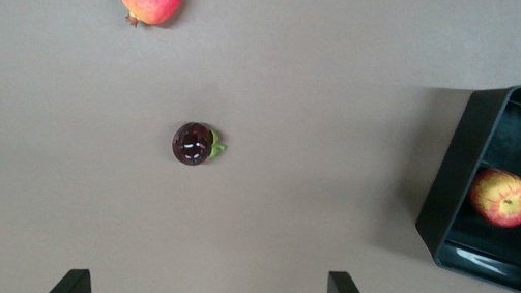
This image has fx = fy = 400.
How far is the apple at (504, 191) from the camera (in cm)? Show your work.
Actual size ≈ 7.0 cm
Edges: (489, 222), (513, 174)
Size in the image = √((513 - 489)² + (222 - 174)²) = 54 px
Distance from the camera = focal length × actual size / size in the image = 400 × 7.0 / 54 = 51.9 cm
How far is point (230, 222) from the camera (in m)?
0.63
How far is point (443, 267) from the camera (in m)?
0.51
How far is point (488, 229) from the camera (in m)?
0.59
